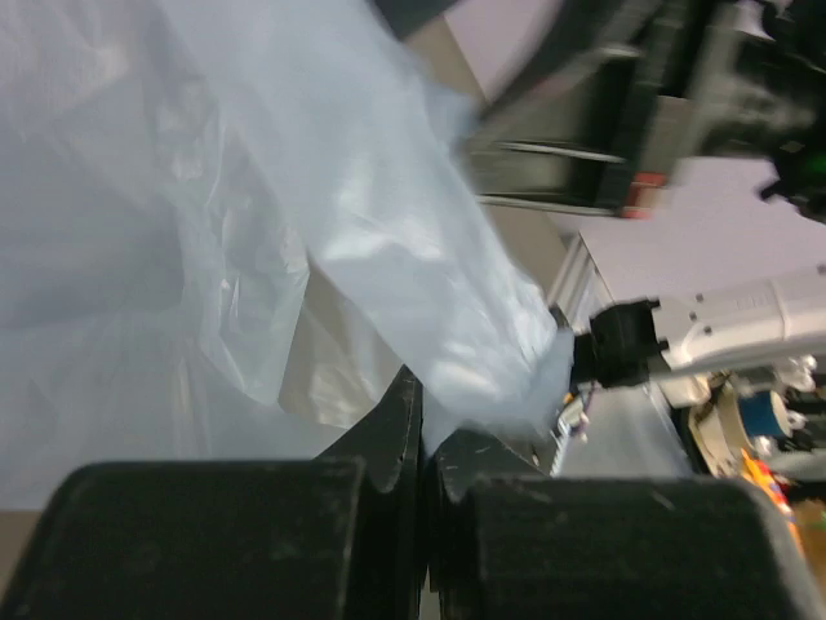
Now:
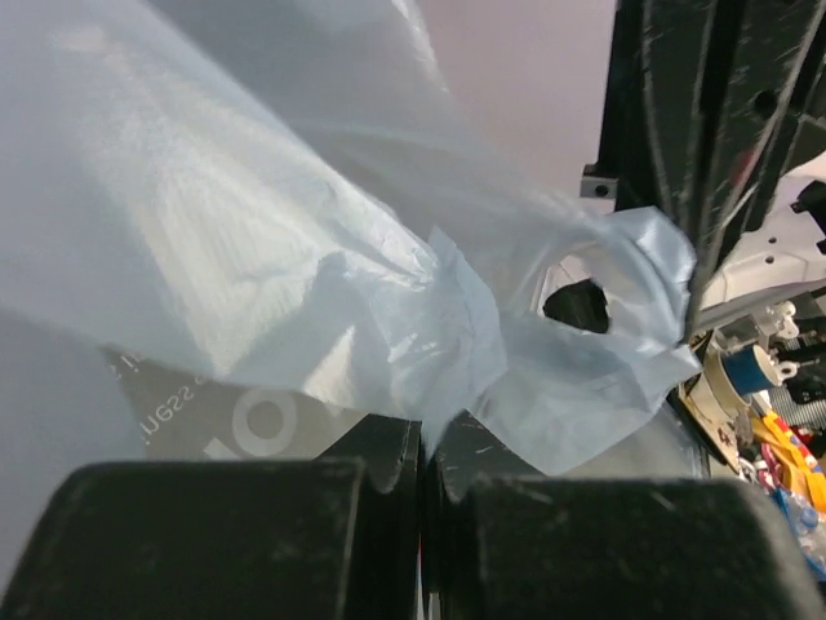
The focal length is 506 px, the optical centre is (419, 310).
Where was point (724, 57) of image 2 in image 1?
out of view
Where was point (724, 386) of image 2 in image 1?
[735, 426]
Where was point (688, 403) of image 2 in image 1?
[696, 435]
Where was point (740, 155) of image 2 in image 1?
moved
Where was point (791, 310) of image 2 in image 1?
[810, 363]
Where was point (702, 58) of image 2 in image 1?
out of view
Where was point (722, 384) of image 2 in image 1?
[732, 423]
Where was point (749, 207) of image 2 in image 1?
moved
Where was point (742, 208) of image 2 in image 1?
moved
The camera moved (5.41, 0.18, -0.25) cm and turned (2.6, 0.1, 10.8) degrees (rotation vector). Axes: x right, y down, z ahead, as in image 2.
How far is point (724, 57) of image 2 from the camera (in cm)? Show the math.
Same point in image 1: out of view, so can't triangulate
Depth: about 17.1 cm
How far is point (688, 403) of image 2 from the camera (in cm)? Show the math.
Same point in image 1: (696, 435)
Lens distortion: small
Corrected for the turn = (696, 435) rotated by (-2.6, -0.1, -10.8) degrees = (718, 405)
Disparity in x = 718 - 688 = 30 px
Pixels from centre = 718 - 419 = 299 px
Depth = (focal length * move right - pixels from centre * move ahead) / disparity = (506 * 5.41 - 299 * (-0.25)) / 30 = (2737.46 - (-74.75)) / 30 = 2812.21 / 30 = 93.7 cm
